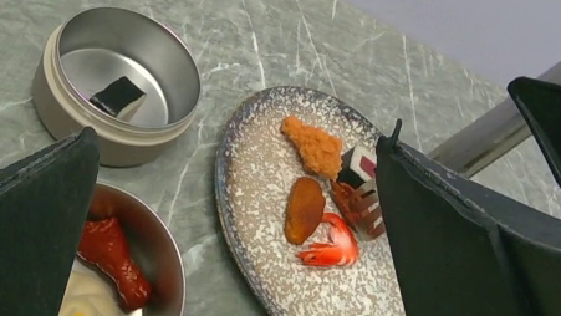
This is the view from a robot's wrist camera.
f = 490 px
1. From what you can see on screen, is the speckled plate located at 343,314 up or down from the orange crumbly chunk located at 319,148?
down
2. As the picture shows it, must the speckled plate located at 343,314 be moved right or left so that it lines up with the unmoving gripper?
left
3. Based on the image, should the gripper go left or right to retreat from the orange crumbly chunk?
left
